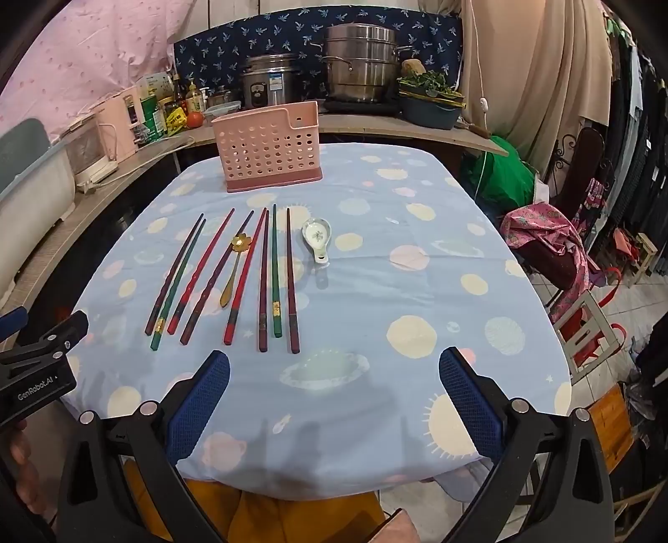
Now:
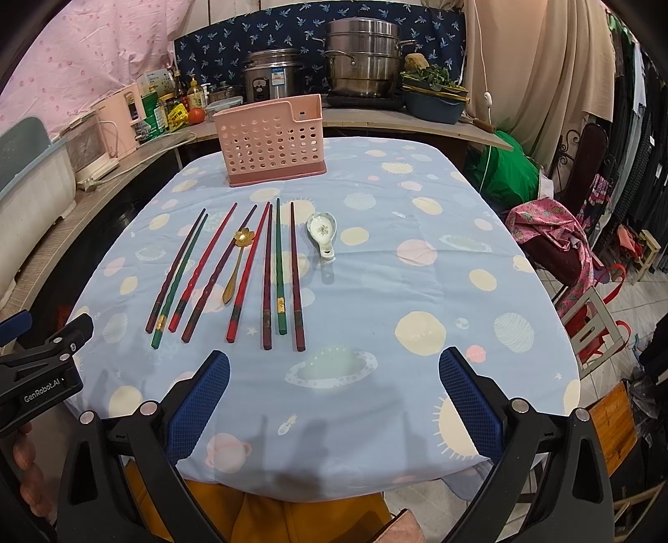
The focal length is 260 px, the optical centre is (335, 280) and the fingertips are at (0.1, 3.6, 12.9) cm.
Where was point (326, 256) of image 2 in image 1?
[320, 262]
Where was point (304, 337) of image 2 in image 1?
[298, 339]
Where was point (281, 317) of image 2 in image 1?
[276, 320]
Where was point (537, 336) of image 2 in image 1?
[528, 339]
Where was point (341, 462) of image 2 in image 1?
[335, 462]
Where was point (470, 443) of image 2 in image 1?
[468, 442]
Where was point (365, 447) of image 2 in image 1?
[358, 446]
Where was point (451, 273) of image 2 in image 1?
[443, 278]
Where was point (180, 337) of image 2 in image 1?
[178, 339]
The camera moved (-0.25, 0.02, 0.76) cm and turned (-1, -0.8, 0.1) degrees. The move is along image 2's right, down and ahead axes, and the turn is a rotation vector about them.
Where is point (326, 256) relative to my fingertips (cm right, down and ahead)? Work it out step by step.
Match in image 1: (320, 262)
Lens distortion: small
Corrected for the turn = (320, 262) rotated by (1, 0.8, -0.1) degrees = (324, 257)
Shift in x = 324 − 326 = -2 px, too small to triangulate
Estimated depth ≈ 29.1 cm
Right of the camera = (x − centre x) × depth ÷ focal length = (326 − 335) × 29.1 ÷ 260 = -1.0 cm
Down from the camera = (y − centre y) × depth ÷ focal length = (256 − 280) × 29.1 ÷ 260 = -2.7 cm
From the fingertips = (right, down, depth) − fingertips = (-1.0, -2.7, 29.1) − (0.1, 3.6, 12.9) = (-1.1, -6.3, 16.2) cm
Would the fingertips close on that exact spot? no
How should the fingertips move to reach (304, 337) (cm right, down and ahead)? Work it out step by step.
Match in image 1: (298, 339)
Lens distortion: small
Corrected for the turn = (298, 339) rotated by (1, 0.8, -0.1) degrees = (302, 334)
Shift in y = 334 − 337 = -3 px, too small to triangulate
Estimated depth ≈ 22.3 cm
Right of the camera ≈ -2.8 cm
Down from the camera ≈ 5.0 cm
From the fingertips = (right, down, depth) − fingertips = (-2.8, 5.0, 22.3) − (0.1, 3.6, 12.9) = (-2.9, 1.4, 9.4) cm
Would the fingertips close on that exact spot? no
